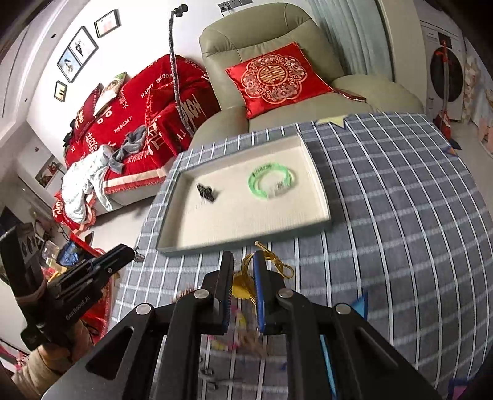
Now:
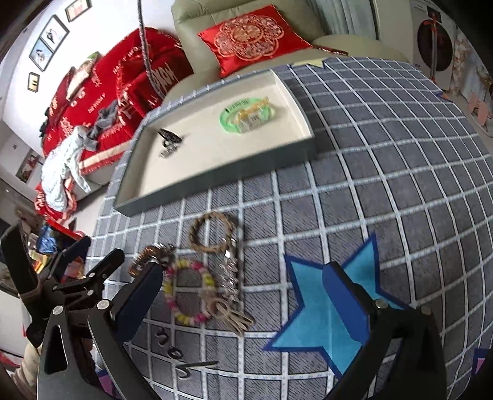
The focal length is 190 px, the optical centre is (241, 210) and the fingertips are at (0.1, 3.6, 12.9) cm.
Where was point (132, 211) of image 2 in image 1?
[173, 254]
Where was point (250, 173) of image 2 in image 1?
[277, 239]
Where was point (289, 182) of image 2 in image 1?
[308, 247]
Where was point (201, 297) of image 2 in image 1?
[235, 331]
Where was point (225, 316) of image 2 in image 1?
[252, 345]
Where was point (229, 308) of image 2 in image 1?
[256, 340]
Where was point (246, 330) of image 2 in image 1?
[267, 355]
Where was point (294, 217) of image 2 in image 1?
[309, 276]
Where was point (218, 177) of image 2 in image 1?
[251, 240]
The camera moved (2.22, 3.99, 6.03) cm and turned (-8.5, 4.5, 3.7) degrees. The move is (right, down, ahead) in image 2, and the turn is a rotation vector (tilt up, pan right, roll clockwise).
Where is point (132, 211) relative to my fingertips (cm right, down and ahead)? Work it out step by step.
In image 1: (173, 254)
Lens distortion: too large to triangulate
Estimated depth: about 25.5 cm
Right of the camera: about -16.6 cm
Down from the camera: about 0.2 cm
From the fingertips = (right, down, depth) - fingertips = (-16.6, 0.2, 25.5) - (0.1, 3.6, 12.9) = (-16.7, -3.4, 12.6) cm
If I closed now, would that point be between the fingertips? no
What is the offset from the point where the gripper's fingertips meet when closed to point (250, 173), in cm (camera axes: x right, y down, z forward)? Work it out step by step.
In image 1: (277, 239)
Lens distortion: small
With the camera's turn undone = (277, 239) rotated by (8.5, -4.5, -3.7) degrees = (262, 209)
Disparity in y = 209 - 173 = 36 px
Pixels from centre = 209 - 210 = -1 px
Depth = (focal length * move down - pixels from centre * move ahead) / disparity = (190 * 3.99 - (-1) * 6.03) / 36 = (758.1 - (-6.03)) / 36 = 764.13 / 36 = 21.2 cm
Right of the camera = (x - centre x) * depth / focal length = (250 - 241) * 21.2 / 190 = 1.0 cm
Down from the camera = (y - centre y) * depth / focal length = (173 - 210) * 21.2 / 190 = -4.1 cm
From the fingertips = (right, down, depth) - fingertips = (1.0, -4.1, 21.2) - (0.1, 3.6, 12.9) = (0.9, -7.7, 8.3) cm
If I closed now, would that point be between the fingertips? no
